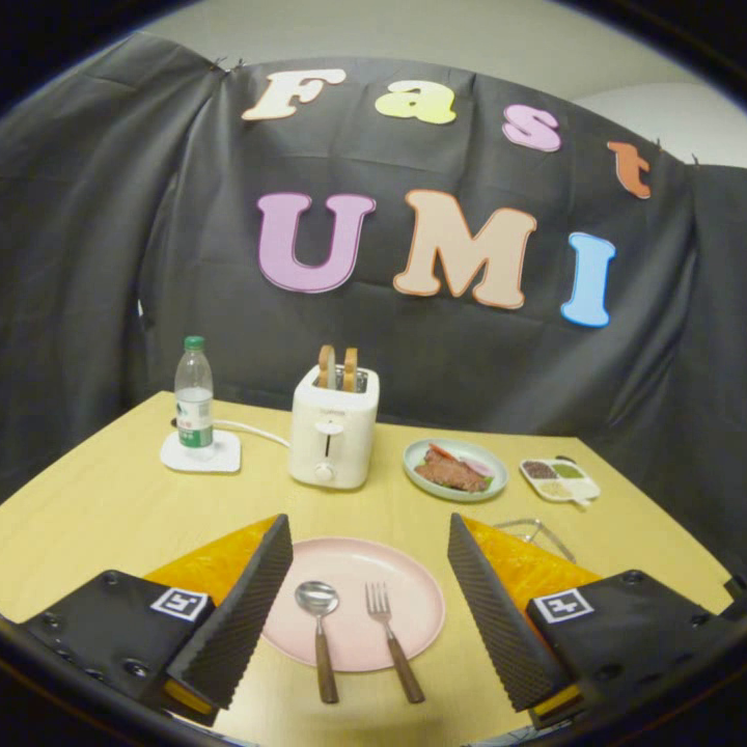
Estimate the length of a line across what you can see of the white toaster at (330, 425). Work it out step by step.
True span ≈ 11.8 cm
Edges: (292, 420), (373, 431)
Apparent span = √((373 − 292)² + (431 − 420)²) = 82 px
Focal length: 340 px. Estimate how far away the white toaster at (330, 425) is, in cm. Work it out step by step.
Distance = focal length × true span ÷ apparent span = 340 × 11.8 ÷ 82 = 48.9 cm
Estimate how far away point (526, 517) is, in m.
0.504
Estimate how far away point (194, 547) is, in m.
0.325
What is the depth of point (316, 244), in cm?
79.0
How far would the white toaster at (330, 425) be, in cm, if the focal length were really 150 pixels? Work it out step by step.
Distance = focal length × true span ÷ apparent span = 150 × 11.8 ÷ 82 = 21.6 cm
